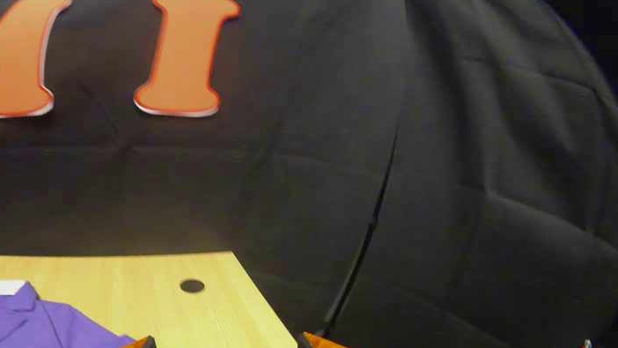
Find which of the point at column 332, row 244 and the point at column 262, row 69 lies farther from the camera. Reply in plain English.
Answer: The point at column 332, row 244, it's more distant.
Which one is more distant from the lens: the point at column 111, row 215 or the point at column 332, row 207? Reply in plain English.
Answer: The point at column 332, row 207, I'd say.
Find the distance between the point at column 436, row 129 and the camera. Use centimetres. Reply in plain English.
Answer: It's roughly 67.3 centimeters from the lens.
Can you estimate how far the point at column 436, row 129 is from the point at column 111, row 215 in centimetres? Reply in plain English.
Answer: Close to 80.5 centimeters.
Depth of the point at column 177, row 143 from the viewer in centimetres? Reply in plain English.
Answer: Roughly 51.1 centimeters.
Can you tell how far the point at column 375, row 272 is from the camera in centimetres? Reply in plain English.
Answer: 79.0 centimeters or so.
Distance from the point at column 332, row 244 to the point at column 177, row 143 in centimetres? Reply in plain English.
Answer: They're about 51.5 centimeters apart.
